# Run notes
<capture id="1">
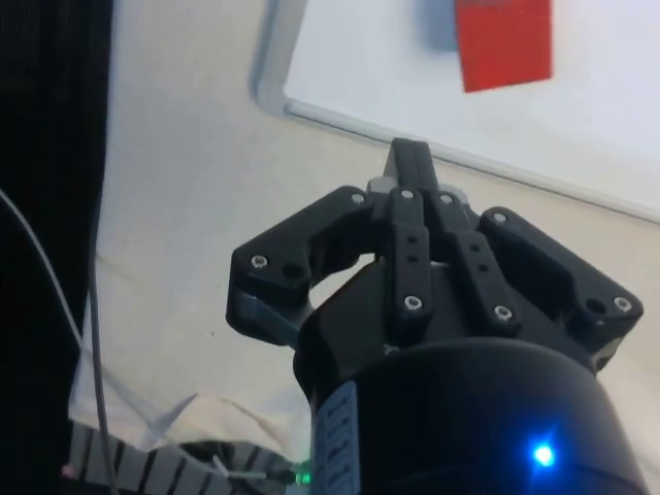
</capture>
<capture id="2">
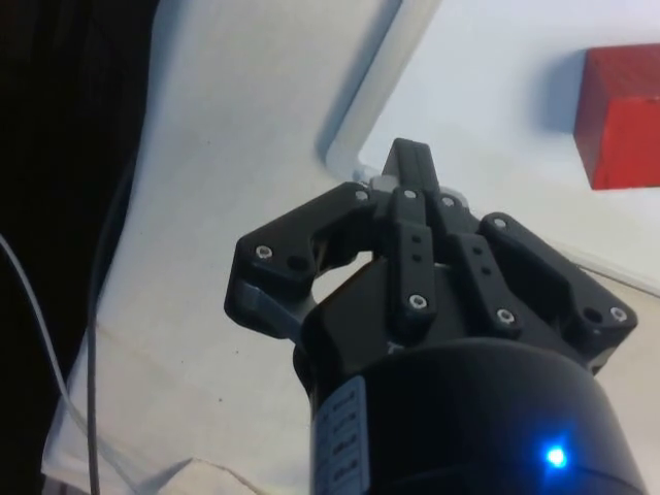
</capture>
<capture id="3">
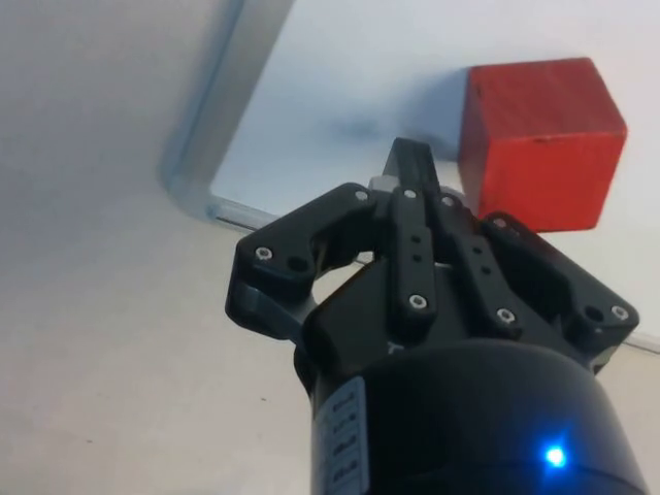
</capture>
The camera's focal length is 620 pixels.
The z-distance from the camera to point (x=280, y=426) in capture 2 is 0.57 metres.
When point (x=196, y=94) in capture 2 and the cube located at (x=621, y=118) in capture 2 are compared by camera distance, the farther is point (x=196, y=94) in capture 2.
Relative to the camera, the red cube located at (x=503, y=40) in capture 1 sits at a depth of 0.34 metres.
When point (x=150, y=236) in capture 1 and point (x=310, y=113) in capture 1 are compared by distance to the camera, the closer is point (x=310, y=113) in capture 1.
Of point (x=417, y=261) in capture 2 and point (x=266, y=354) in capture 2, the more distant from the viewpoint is point (x=266, y=354) in capture 2.
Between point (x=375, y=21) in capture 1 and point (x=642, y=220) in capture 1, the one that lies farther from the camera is point (x=642, y=220) in capture 1.
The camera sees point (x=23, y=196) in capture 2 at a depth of 1.28 metres.
